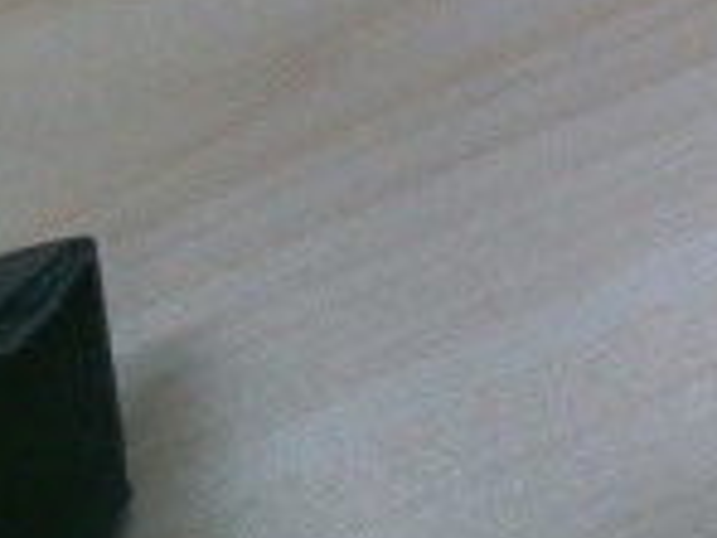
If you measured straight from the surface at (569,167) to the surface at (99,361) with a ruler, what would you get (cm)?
5.0 centimeters.
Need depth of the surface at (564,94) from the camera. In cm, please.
11.1 centimeters.
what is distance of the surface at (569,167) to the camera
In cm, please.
10.8 centimeters.
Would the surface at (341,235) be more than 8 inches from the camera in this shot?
No.
